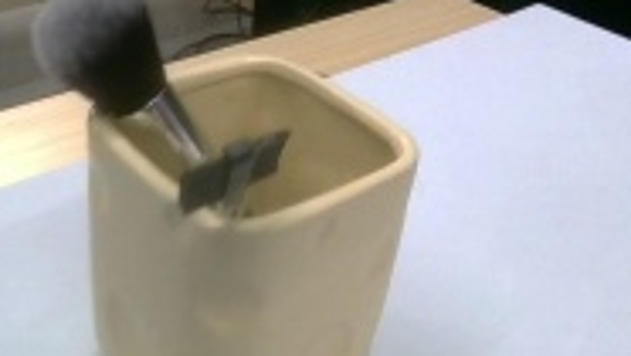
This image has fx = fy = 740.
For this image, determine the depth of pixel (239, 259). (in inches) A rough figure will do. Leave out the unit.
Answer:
7
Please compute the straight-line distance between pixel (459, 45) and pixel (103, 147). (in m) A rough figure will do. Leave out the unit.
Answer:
0.40
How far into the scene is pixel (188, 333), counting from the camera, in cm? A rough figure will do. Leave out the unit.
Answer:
20
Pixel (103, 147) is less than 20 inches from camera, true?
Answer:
yes
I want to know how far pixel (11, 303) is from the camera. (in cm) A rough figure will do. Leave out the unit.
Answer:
29
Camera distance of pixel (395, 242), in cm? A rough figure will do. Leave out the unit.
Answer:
23
